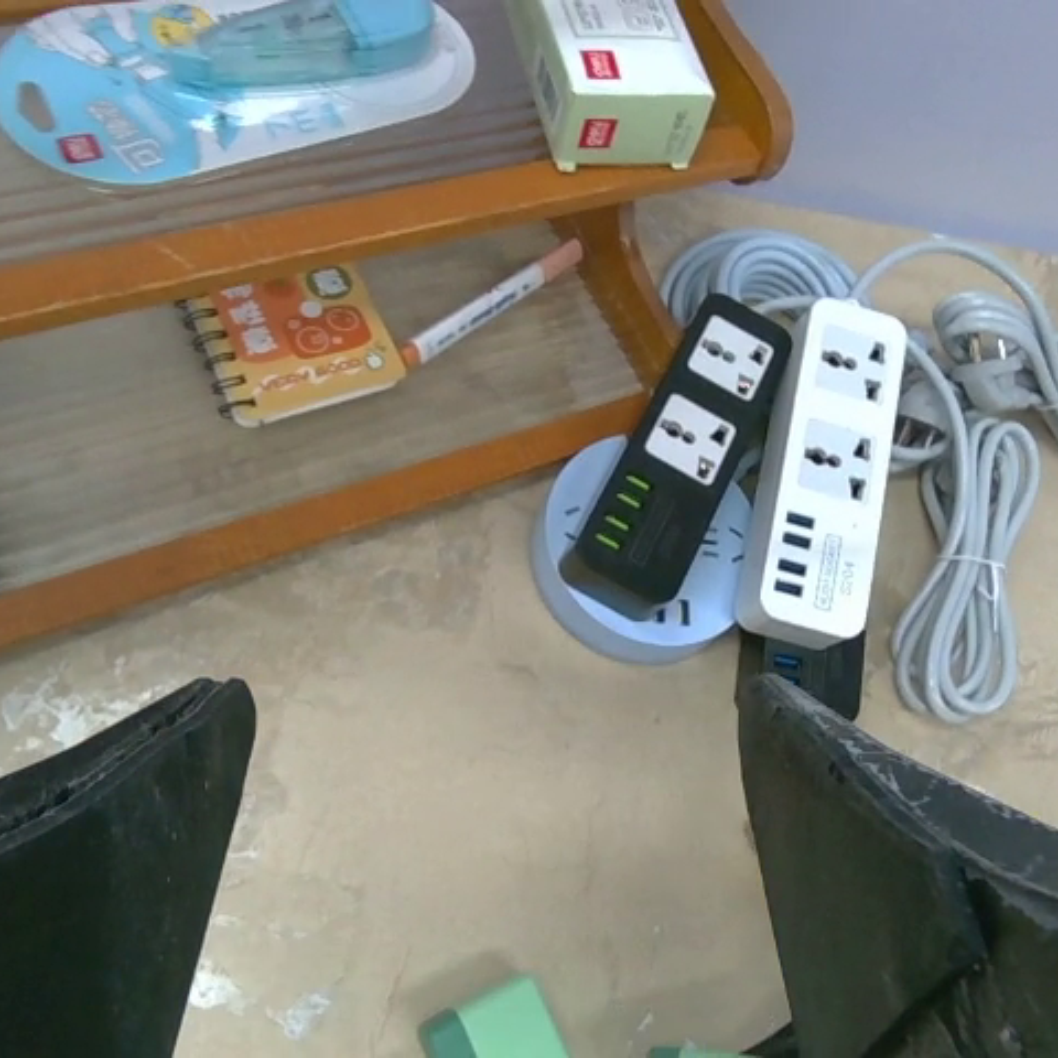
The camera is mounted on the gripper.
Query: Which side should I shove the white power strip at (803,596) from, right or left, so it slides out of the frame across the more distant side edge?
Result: Right.
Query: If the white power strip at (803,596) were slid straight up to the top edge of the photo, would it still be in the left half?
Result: No.
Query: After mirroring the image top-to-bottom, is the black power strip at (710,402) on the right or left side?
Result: Right.
